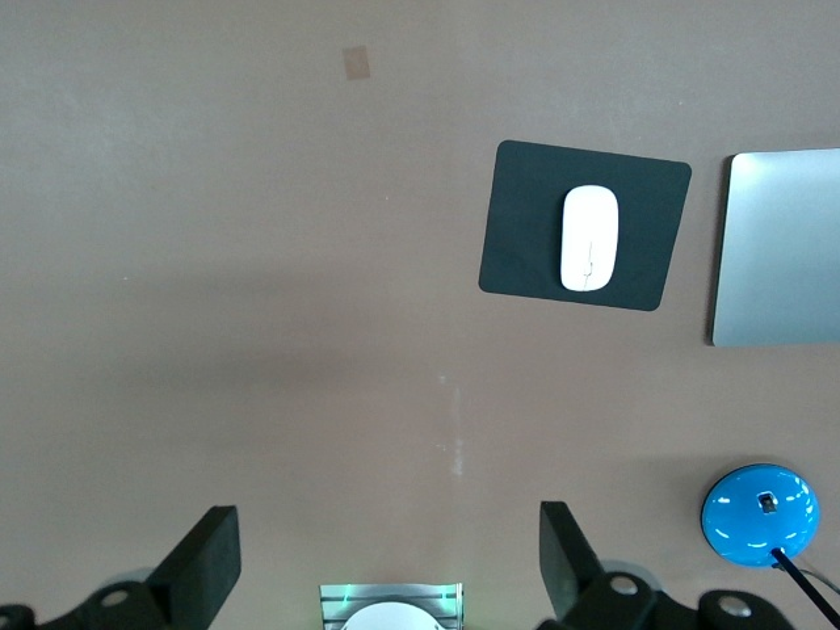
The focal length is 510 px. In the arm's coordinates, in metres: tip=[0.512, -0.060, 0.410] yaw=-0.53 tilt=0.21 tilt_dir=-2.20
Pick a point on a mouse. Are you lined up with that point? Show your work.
Mouse: at (591, 206)
Spot straight below the gripper: (421, 267)
Gap right in the image: about 0.179 m
Gap up in the image: about 0.065 m
Image right, in the arm's axes = (cos(yaw), sin(yaw)) = (cos(-0.53), sin(-0.53)) = (0.863, -0.506)
Image up, in the arm's axes = (-sin(yaw), cos(yaw)) = (0.506, 0.863)
Move = gap right * image right + gap up * image up = 0.179 * (0.863, -0.506) + 0.065 * (0.506, 0.863) = (0.187, -0.034) m
Target = tip + move = (0.512, -0.060) + (0.187, -0.034) = (0.699, -0.094) m
Distance to move = sqrt(0.187^2 + (-0.034)^2) = 0.190 m
Lined up (within 0.02 m)? 0.190 >= 0.02, so no
